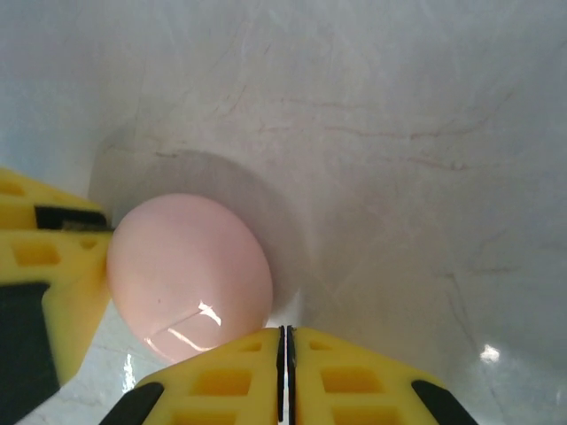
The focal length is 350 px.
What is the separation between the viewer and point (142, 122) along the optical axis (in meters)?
0.10

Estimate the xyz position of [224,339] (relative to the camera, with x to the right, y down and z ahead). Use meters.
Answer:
(-0.013, 0.031, 0.085)

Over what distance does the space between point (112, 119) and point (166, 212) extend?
40 millimetres

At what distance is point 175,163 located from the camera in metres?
0.10

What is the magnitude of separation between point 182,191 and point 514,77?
0.08m

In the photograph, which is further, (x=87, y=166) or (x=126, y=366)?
(x=126, y=366)

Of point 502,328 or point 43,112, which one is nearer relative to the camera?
point 502,328

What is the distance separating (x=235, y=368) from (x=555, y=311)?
0.06 metres

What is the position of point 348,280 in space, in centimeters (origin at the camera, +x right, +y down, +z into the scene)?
(1.7, 1.7, 8.6)

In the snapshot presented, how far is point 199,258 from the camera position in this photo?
0.08m

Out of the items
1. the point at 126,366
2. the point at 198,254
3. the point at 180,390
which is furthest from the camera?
the point at 126,366

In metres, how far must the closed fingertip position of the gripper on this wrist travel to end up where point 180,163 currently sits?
0.06

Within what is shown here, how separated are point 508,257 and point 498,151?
21mm

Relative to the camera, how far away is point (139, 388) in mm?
61

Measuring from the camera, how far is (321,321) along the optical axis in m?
0.09

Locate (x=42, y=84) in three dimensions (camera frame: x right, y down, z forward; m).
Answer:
(-0.079, -0.043, 0.116)

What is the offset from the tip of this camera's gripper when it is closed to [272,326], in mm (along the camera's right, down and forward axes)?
(-4, -2, 9)

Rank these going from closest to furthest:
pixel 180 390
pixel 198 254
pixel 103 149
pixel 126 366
pixel 180 390
pixel 198 254
pixel 103 149
pixel 126 366

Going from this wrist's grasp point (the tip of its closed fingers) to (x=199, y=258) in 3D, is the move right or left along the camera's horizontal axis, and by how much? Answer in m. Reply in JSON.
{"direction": "left", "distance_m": 0.021}

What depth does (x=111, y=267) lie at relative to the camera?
0.09 meters

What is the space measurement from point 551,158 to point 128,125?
104 mm

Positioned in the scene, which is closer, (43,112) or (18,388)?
(18,388)

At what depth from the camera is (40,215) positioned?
0.331ft

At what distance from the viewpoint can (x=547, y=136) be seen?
0.06 meters

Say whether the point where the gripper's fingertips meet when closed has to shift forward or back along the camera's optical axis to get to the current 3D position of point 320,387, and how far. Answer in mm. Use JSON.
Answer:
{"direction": "back", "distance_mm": 32}

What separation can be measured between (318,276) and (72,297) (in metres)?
0.06

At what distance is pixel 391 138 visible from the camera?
0.237ft
